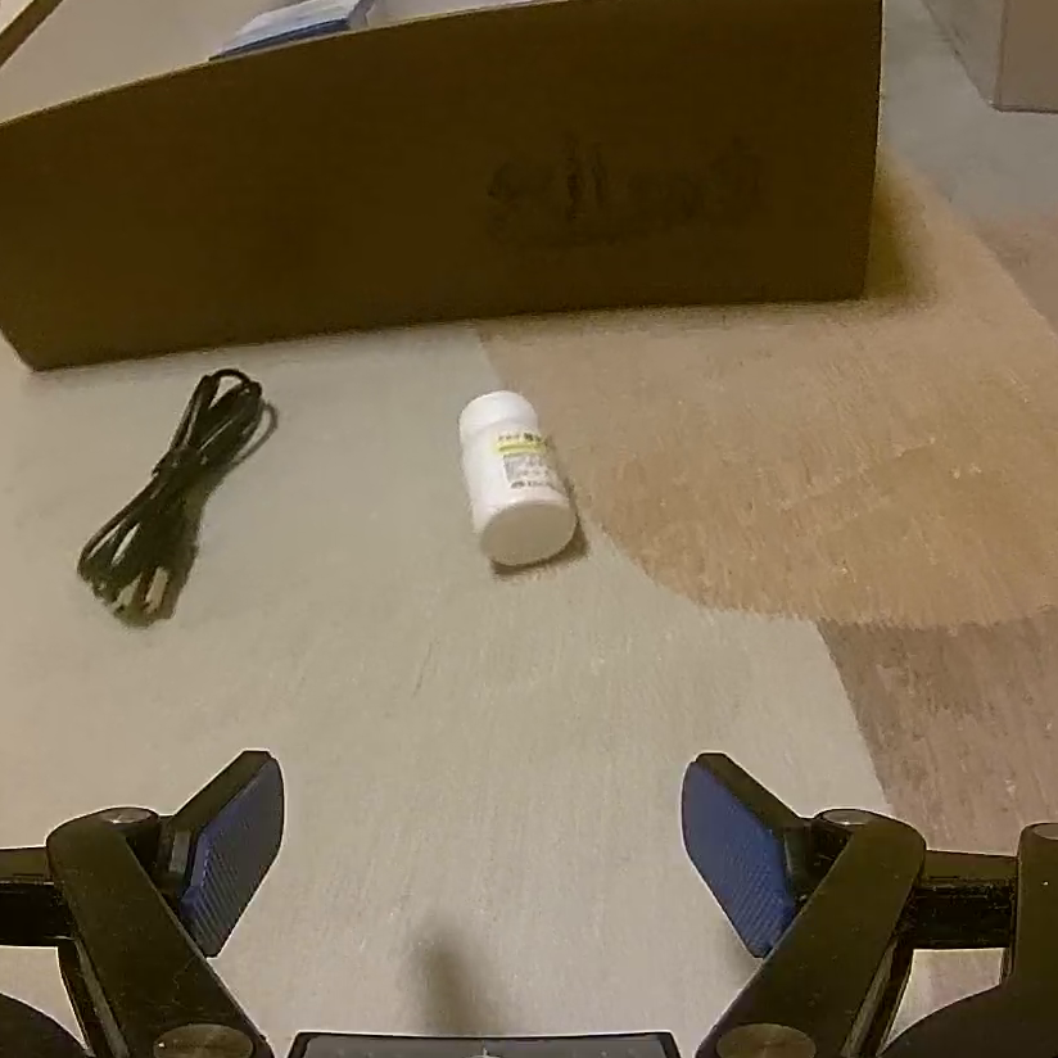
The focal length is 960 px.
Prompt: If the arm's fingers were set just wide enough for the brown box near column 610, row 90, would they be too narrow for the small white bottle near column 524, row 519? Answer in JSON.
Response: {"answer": "no"}

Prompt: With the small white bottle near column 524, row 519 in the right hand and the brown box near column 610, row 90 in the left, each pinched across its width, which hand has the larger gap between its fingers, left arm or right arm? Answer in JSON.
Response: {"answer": "left arm"}

